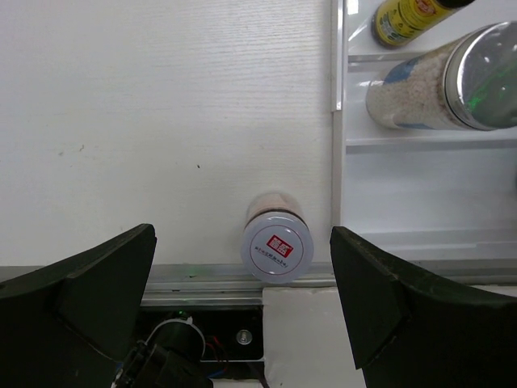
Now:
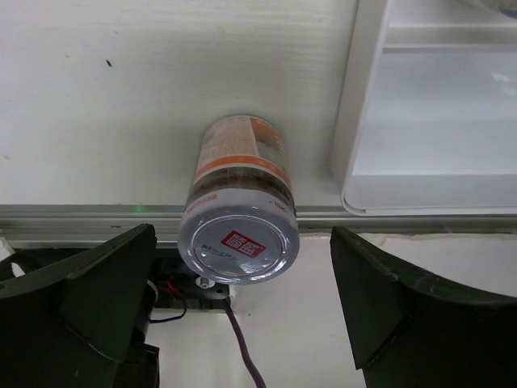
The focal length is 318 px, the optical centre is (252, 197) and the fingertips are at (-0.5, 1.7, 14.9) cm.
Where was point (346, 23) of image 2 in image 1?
[328, 140]
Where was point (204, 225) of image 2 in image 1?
[257, 232]
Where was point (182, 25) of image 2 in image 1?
[241, 145]
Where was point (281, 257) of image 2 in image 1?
[302, 257]
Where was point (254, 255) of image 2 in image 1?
[286, 255]
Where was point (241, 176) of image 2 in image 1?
[276, 209]
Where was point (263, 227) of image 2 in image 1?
[290, 232]
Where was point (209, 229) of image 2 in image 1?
[259, 235]
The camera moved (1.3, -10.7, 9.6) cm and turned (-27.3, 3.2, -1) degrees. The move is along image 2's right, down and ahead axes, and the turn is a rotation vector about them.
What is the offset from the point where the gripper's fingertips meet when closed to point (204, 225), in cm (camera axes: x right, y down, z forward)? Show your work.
Same point in image 1: (257, 232)
Lens distortion: small
With the camera's turn undone = (257, 232) rotated by (27.3, -3.2, 1) degrees = (239, 75)
Disparity in y = 75 - 225 = -150 px
Pixels from centre = 75 - 197 = -122 px
Depth = (focal length * move down - pixels from centre * move ahead) / disparity = (318 * (-10.7) - (-122) * 9.6) / (-150) = (-3402.6 - (-1171.2)) / (-150) = -2231.4 / (-150) = 14.9 cm
Right of the camera = (x - centre x) * depth / focal length = (204 - 252) * 14.9 / 318 = -2.2 cm
Down from the camera = (y - centre y) * depth / focal length = (225 - 197) * 14.9 / 318 = 1.3 cm
From the fingertips = (right, down, depth) - fingertips = (-2.2, 1.3, 14.9) - (-0.5, 1.7, 14.9) = (-1.7, -0.4, 0.0) cm
Between the fingers? yes
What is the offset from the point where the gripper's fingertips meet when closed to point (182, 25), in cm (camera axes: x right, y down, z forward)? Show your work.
Same point in image 1: (241, 145)
Lens distortion: small
With the camera's turn undone = (241, 145) rotated by (27.3, -3.2, 1) degrees = (221, -40)
Disparity in y = -40 - 25 = -65 px
Pixels from centre = -40 - 197 = -237 px
Depth = (focal length * move down - pixels from centre * move ahead) / disparity = (318 * (-10.7) - (-237) * 9.6) / (-65) = (-3402.6 - (-2275.2)) / (-65) = -1127.4 / (-65) = 17.3 cm
Right of the camera = (x - centre x) * depth / focal length = (182 - 252) * 17.3 / 318 = -3.8 cm
Down from the camera = (y - centre y) * depth / focal length = (25 - 197) * 17.3 / 318 = -9.4 cm
From the fingertips = (right, down, depth) - fingertips = (-3.8, -9.4, 17.3) - (-0.5, 1.7, 14.9) = (-3.3, -11.1, 2.4) cm
Between the fingers? no
